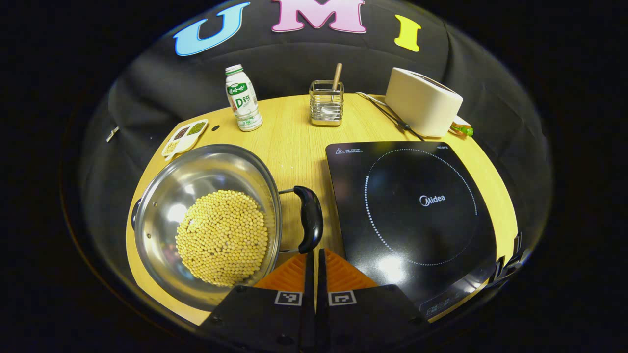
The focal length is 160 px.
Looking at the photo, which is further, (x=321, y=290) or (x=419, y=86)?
(x=419, y=86)

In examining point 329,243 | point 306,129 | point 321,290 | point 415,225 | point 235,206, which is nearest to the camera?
point 321,290

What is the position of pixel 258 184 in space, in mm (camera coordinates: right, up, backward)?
(-78, -9, -215)

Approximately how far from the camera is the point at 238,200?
0.227m

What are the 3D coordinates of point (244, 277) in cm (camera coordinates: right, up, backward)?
(-9.2, -14.8, -15.5)

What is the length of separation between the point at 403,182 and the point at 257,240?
0.215 metres

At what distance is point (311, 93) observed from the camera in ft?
0.943

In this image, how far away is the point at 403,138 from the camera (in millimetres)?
314

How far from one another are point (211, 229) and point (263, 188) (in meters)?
0.119

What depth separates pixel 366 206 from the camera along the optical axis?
6.67 inches

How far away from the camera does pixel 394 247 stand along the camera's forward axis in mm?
136

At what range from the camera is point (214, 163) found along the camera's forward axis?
225 mm

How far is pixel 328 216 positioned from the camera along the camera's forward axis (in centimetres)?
22.2

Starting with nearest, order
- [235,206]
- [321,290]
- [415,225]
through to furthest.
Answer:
[321,290]
[415,225]
[235,206]

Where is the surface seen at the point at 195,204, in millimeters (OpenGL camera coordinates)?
(-214, -52, -221)

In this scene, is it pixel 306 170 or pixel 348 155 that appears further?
pixel 306 170

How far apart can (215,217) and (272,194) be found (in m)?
0.133

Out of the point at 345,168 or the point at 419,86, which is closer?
the point at 345,168

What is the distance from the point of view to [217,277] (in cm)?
14.7

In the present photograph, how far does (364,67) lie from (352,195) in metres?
0.527

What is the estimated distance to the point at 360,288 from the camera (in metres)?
0.069

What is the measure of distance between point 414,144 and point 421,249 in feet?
0.637

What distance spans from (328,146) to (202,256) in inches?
11.08
